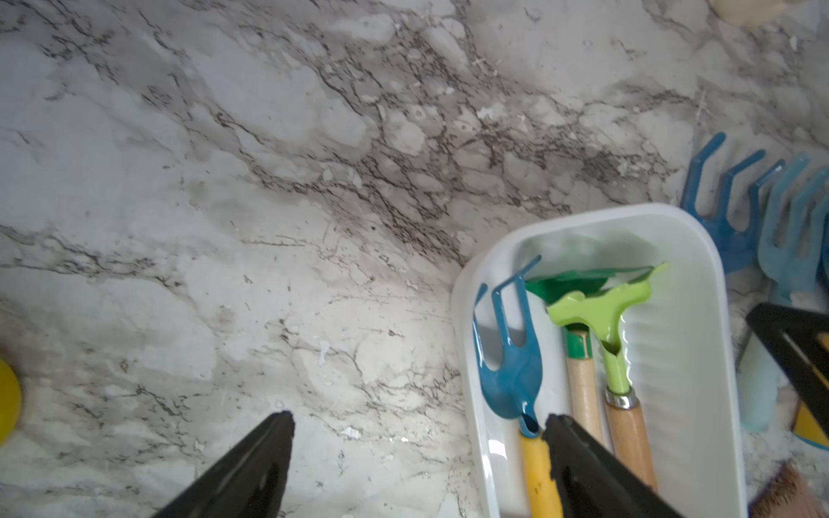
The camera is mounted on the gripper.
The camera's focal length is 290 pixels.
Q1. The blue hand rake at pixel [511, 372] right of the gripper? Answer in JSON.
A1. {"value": true}

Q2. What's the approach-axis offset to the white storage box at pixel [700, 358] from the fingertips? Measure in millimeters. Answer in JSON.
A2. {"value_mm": 81}

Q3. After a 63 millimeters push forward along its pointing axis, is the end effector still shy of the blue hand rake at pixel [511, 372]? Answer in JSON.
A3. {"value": true}

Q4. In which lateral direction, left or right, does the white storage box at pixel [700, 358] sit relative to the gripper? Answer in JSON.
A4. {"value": "right"}

